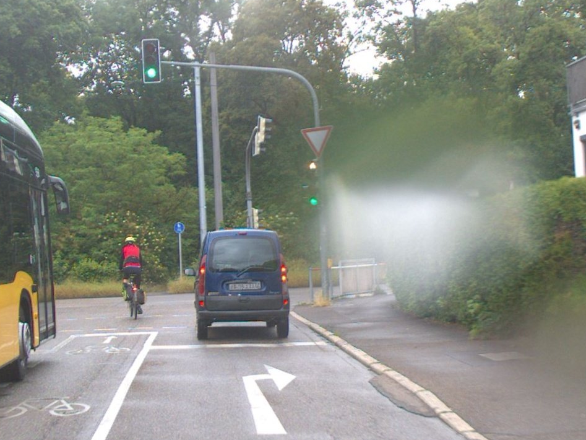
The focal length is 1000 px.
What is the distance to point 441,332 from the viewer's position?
53.6ft

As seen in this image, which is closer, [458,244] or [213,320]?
[458,244]

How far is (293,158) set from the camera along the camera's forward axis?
51.6 meters

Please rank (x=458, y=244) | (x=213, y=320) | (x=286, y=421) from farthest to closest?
(x=213, y=320), (x=458, y=244), (x=286, y=421)

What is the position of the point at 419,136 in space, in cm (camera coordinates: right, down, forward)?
(705, -443, 5604)

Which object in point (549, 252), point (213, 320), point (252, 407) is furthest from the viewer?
point (213, 320)

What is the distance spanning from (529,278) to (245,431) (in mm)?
6102

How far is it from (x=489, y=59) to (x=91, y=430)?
51610mm

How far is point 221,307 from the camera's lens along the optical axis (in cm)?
1665

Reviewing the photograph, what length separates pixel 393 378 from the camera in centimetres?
1120

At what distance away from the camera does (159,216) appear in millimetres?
49148

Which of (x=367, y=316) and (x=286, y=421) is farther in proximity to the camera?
(x=367, y=316)

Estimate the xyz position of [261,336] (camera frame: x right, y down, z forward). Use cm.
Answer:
(-56, 196, 1757)

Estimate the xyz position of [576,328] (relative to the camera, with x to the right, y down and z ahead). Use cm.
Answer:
(353, 129, 1240)

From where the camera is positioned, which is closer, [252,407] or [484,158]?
[252,407]

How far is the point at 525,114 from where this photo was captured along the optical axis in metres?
48.6

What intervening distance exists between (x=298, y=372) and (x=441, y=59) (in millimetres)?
63232

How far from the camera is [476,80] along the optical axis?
59607mm

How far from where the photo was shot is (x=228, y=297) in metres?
16.7

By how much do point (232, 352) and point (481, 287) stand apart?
12.7 ft

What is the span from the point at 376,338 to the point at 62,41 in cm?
3728

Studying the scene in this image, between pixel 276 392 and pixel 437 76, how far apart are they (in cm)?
6542

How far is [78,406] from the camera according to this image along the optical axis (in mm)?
9702
